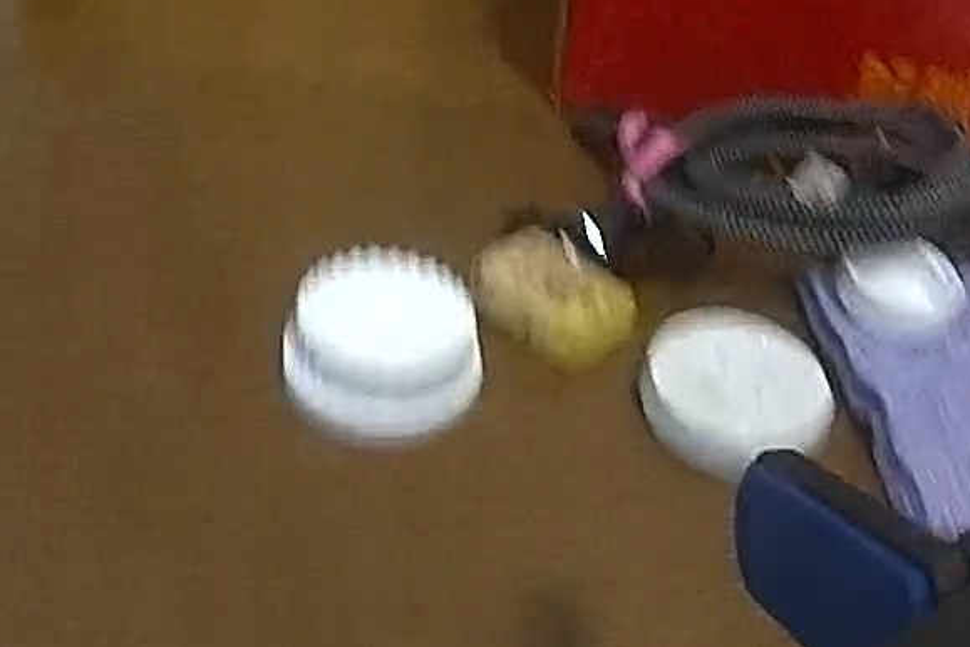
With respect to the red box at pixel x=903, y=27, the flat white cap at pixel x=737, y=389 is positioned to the left in the frame.
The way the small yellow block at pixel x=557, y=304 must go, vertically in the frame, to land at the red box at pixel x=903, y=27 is up.
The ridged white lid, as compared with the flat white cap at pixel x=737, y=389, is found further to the left in the image.
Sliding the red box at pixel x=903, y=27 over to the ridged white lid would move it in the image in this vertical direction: down.
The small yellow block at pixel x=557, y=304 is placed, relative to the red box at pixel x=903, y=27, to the left in this shot.
